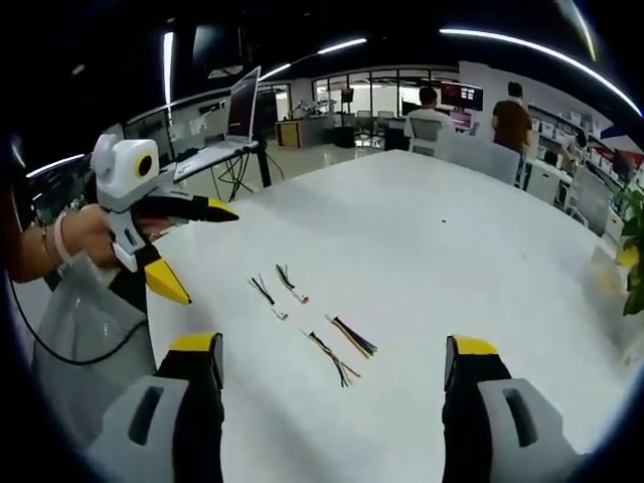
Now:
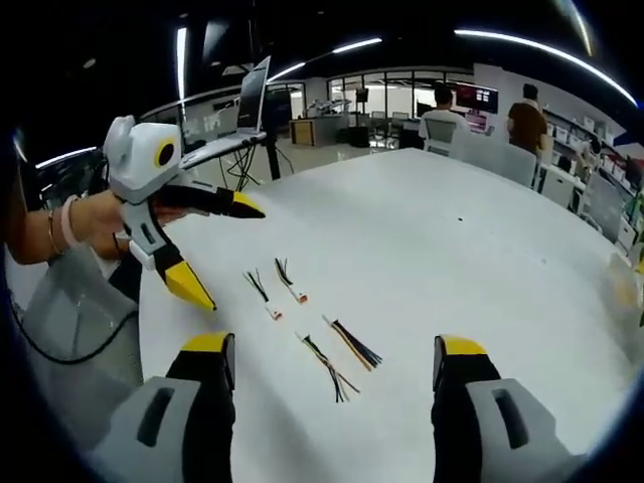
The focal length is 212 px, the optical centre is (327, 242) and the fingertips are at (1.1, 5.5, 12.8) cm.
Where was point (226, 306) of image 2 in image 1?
[233, 310]
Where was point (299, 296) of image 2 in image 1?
[301, 298]
